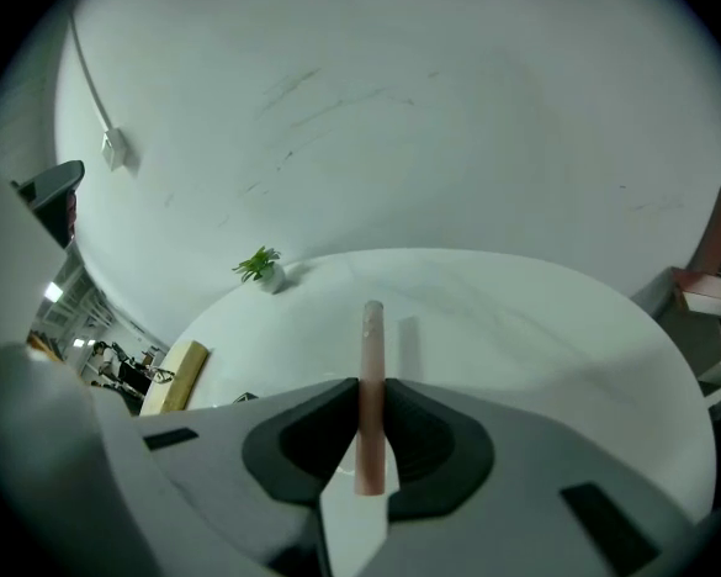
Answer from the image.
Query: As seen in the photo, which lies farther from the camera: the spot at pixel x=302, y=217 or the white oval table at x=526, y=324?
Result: spot at pixel x=302, y=217
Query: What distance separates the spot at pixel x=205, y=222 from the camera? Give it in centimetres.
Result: 37.2
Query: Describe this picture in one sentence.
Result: A gripper with black fingertips holds a slim pinkish cylinder upright over a white table with a small potted plant near a white wall.
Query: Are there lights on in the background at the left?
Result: Yes, bright lights are visible in the background at the left.
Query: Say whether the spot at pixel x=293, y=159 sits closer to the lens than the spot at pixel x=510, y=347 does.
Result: No
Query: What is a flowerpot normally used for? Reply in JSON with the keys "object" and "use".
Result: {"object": "flowerpot", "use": "holding a plant"}
